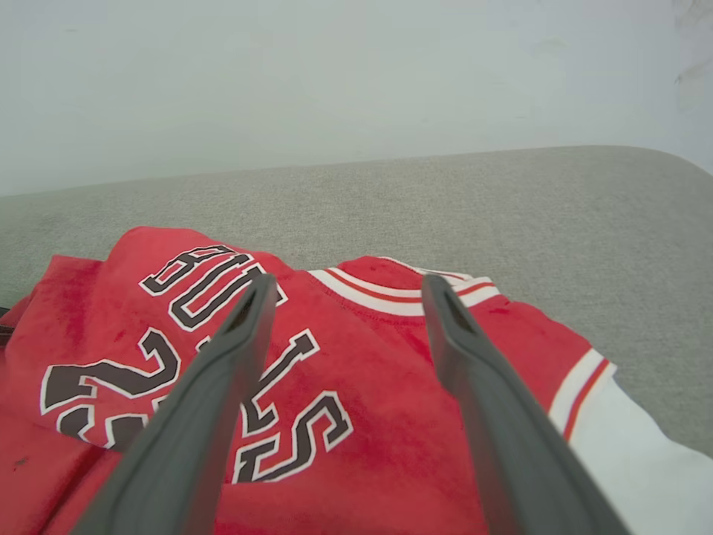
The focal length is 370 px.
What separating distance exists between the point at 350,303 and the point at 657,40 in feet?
1.92

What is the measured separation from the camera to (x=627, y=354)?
8.25 inches

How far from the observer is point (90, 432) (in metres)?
0.17

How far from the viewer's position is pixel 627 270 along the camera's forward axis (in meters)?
0.26

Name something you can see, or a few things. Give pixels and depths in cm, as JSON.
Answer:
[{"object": "black lettering", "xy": [302, 446], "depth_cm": 17.2}, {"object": "pale wall", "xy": [316, 73], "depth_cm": 50.2}]

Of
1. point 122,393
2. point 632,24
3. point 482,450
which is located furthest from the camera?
point 632,24

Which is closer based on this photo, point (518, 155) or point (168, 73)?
point (518, 155)

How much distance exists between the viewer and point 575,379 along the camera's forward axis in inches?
7.60

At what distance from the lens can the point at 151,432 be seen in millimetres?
60

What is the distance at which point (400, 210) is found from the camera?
0.33m

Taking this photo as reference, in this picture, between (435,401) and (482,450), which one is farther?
(435,401)

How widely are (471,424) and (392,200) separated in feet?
0.92

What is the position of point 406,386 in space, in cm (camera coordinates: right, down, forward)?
(2.3, 5.5, 16.8)

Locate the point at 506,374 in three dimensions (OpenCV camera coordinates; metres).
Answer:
(0.030, 0.022, 0.075)

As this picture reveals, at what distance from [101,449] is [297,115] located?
487 millimetres

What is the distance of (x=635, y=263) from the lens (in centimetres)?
26.0

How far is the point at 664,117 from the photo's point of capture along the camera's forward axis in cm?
54.6

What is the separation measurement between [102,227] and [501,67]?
53.3cm
